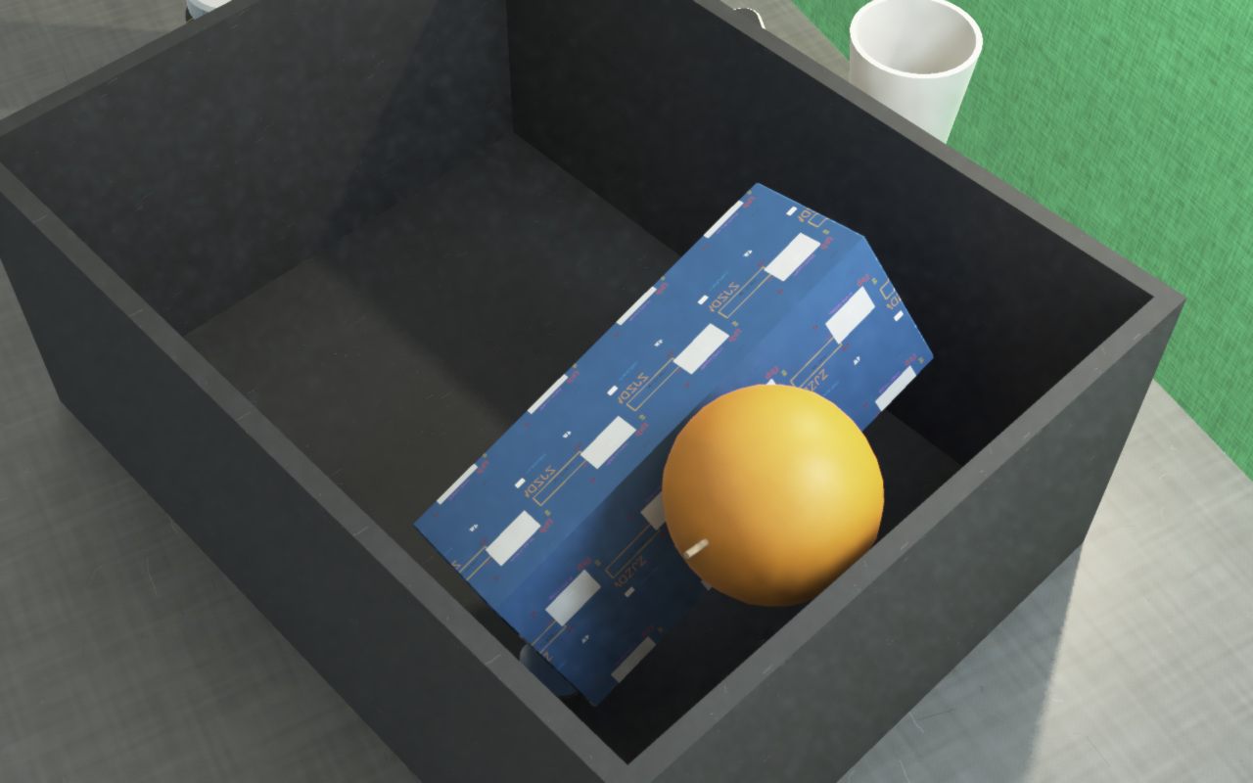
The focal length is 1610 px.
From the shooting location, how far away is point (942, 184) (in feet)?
2.21

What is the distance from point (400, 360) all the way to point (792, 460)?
1.042ft

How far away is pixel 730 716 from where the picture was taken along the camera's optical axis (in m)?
0.51

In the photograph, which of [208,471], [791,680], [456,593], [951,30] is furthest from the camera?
[951,30]

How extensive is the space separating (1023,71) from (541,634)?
824 mm

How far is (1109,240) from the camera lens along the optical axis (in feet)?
4.11

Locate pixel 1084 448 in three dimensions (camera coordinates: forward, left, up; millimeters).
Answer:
(643, -183, -23)

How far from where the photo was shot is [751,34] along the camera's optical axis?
71.5 centimetres

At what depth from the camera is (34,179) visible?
0.69 metres

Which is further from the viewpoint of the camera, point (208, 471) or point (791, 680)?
point (208, 471)

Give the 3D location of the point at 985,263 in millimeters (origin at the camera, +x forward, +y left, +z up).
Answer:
(682, -152, 54)

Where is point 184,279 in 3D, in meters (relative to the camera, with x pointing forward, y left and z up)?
(0.796, 0.219, 0.055)

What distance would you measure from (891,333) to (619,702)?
0.20m

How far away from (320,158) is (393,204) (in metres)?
0.07

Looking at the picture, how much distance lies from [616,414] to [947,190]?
175 millimetres

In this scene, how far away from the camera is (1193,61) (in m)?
1.10

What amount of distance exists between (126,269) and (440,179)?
19.6 cm

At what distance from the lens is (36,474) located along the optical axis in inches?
30.26

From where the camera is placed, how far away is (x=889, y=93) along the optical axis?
0.82 meters

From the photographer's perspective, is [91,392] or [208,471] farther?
[91,392]

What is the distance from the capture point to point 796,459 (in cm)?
54.6

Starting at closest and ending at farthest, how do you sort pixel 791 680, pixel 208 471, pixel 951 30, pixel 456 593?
pixel 791 680 < pixel 208 471 < pixel 456 593 < pixel 951 30
